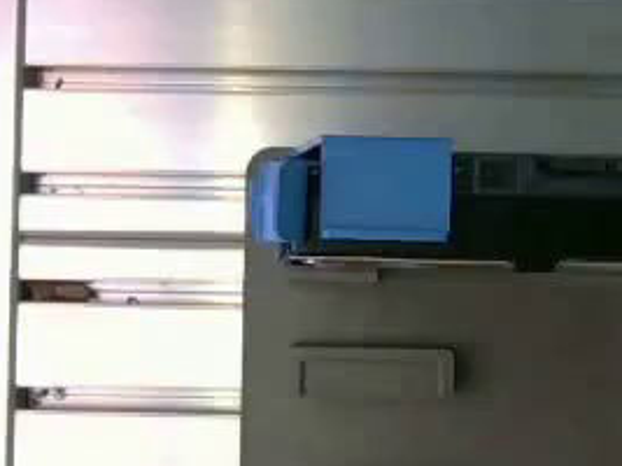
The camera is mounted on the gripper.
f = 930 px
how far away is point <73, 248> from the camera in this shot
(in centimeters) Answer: 35 cm
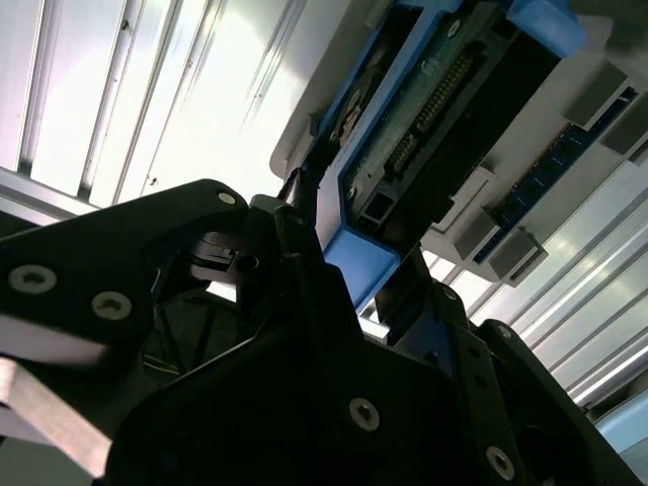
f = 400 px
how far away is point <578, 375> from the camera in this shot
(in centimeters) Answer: 39 cm
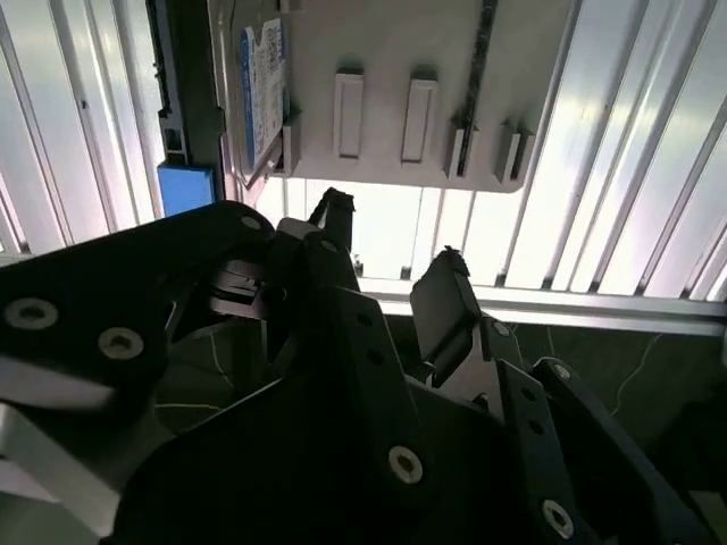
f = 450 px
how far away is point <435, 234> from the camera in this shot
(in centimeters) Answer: 36 cm
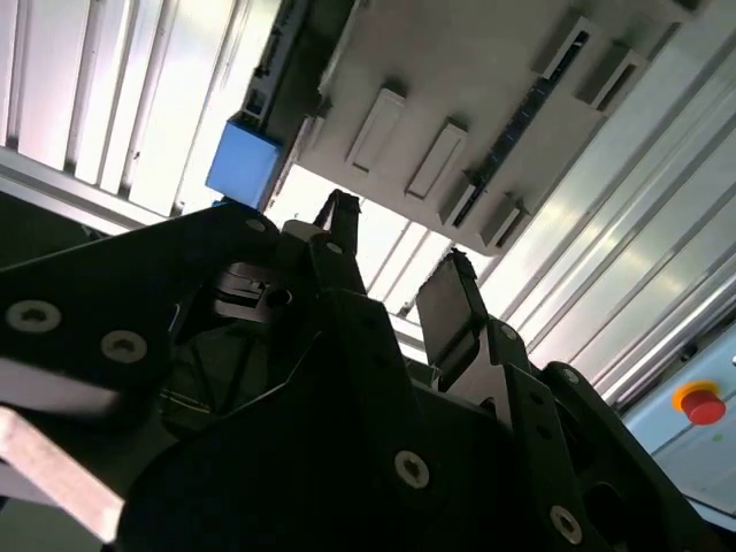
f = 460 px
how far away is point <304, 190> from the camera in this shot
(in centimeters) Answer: 34 cm
